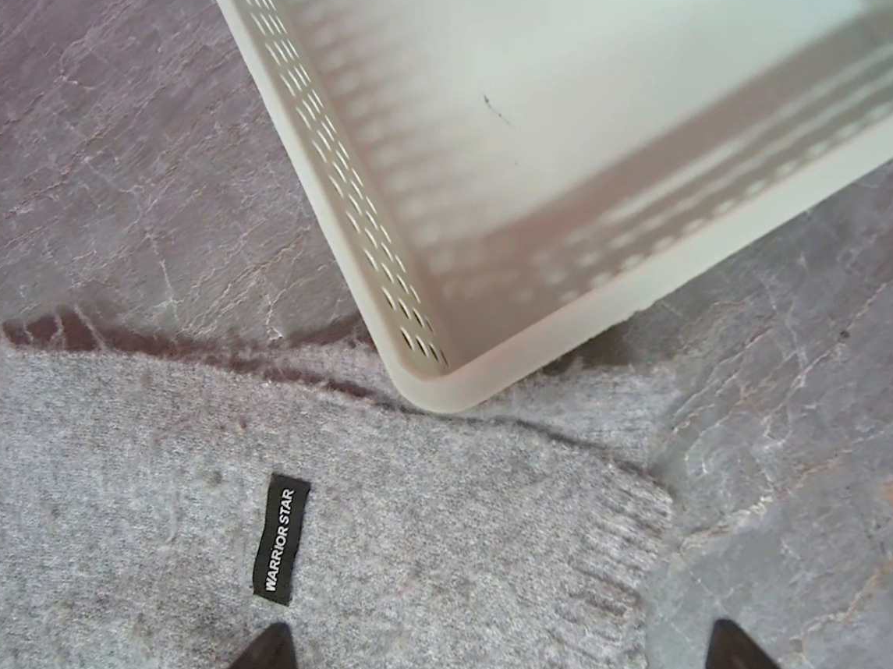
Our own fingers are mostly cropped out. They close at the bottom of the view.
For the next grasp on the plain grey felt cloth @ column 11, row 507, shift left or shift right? The plain grey felt cloth @ column 11, row 507? left.
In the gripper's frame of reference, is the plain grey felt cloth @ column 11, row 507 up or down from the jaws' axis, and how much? Move the gripper 8.9cm down.
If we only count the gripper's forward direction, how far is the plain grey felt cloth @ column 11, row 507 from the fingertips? 13.9cm more.
